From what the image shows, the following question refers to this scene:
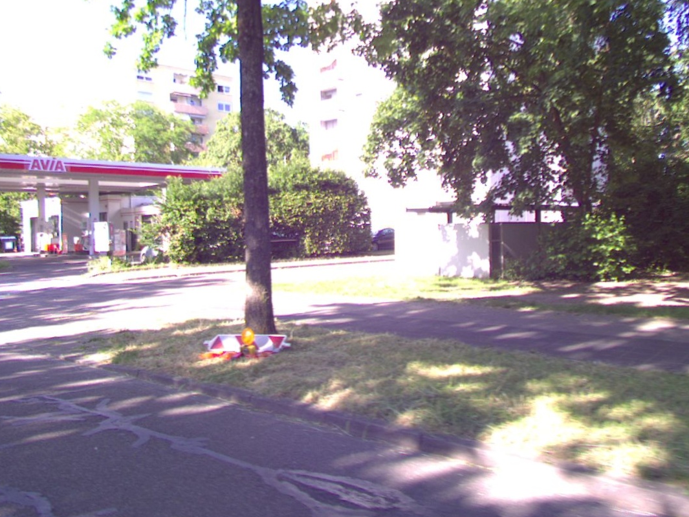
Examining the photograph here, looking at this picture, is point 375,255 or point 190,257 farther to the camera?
point 375,255

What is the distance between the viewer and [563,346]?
26.6 ft

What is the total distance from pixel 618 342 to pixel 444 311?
141 inches

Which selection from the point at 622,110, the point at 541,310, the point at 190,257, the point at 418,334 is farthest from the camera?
the point at 190,257

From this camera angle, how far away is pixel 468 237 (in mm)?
18626

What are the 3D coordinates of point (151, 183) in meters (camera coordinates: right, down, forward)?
(-12.20, -4.63, 40.47)

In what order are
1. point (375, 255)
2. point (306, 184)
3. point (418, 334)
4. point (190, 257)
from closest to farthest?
point (418, 334) → point (190, 257) → point (306, 184) → point (375, 255)

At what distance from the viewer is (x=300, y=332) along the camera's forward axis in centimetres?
912

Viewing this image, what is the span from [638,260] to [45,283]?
63.8 feet

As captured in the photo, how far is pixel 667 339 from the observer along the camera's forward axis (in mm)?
8181

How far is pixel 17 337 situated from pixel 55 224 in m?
46.7

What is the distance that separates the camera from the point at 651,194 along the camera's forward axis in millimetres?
19599

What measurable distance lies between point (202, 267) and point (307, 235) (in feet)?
18.1

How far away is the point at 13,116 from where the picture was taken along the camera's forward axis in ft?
247

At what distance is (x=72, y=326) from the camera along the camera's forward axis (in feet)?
38.5

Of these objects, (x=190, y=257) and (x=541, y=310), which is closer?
(x=541, y=310)

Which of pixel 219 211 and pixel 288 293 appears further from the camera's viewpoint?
pixel 219 211

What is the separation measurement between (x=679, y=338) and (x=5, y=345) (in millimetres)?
9718

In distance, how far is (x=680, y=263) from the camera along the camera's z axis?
61.2 ft

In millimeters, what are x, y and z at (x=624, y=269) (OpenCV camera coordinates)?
(6849, 256, 15938)

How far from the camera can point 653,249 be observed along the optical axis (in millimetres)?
18279

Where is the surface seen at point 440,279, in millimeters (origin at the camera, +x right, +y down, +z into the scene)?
(2741, 586, 18665)

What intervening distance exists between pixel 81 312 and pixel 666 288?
1309cm
